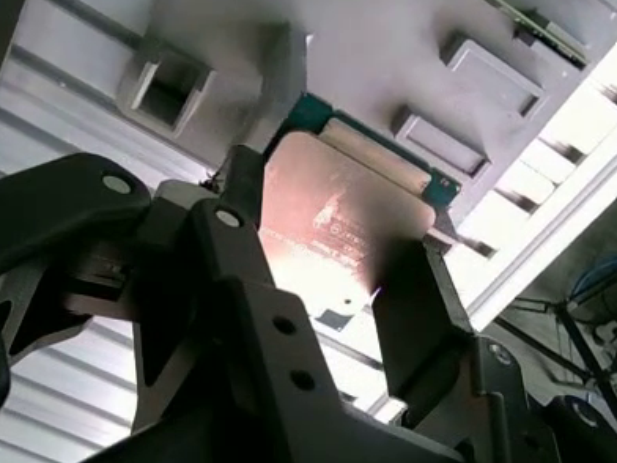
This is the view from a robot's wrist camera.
### Which sits in front relative to the camera, the surface at x=214, y=336 or the surface at x=587, y=259?
The surface at x=214, y=336.

### depth of the surface at x=24, y=288
(Unit: cm)
8.7 centimetres.

### Which sits in front relative to the camera, the surface at x=95, y=57 or the surface at x=328, y=189?
The surface at x=328, y=189.

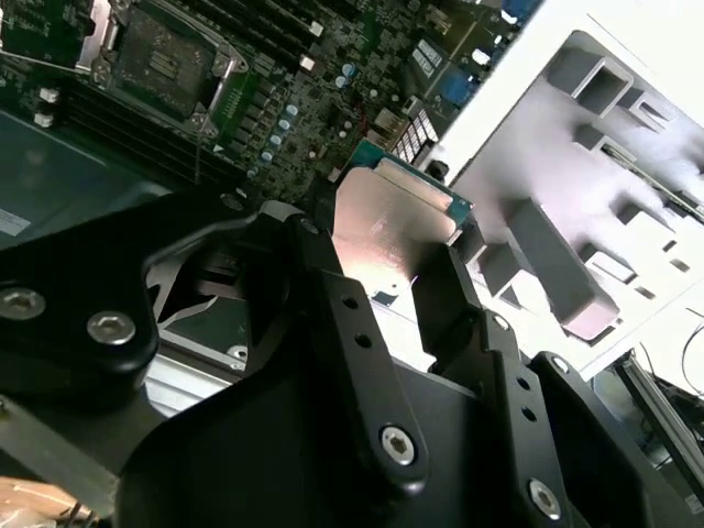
### Which sits in front relative to the camera, the surface at x=244, y=186 or the surface at x=169, y=45?
The surface at x=169, y=45.

### depth of the surface at x=177, y=303
(Unit: cm)
10.0 centimetres.

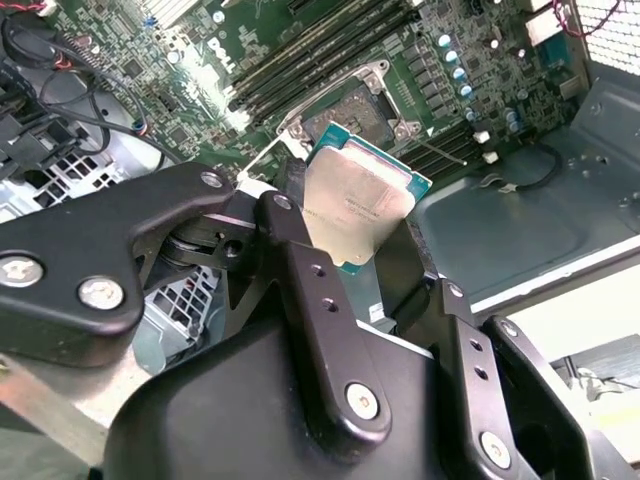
### Which sits in front relative to the camera, the surface at x=30, y=133 or the surface at x=541, y=174?
The surface at x=30, y=133.

### depth of the surface at x=499, y=451
(Unit: cm)
6.7 centimetres.

